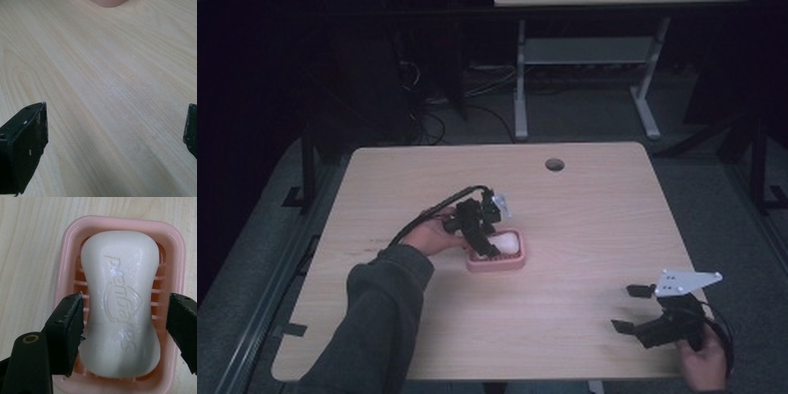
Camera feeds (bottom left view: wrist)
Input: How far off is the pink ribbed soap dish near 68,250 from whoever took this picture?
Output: It's 0.125 meters away.
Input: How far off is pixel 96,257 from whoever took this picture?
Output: It's 0.104 meters away.
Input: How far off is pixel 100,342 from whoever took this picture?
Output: It's 0.102 meters away.
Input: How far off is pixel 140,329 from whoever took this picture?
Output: It's 0.100 meters away.
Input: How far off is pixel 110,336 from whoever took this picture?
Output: It's 0.101 meters away.
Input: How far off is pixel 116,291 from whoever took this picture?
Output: It's 0.102 meters away.
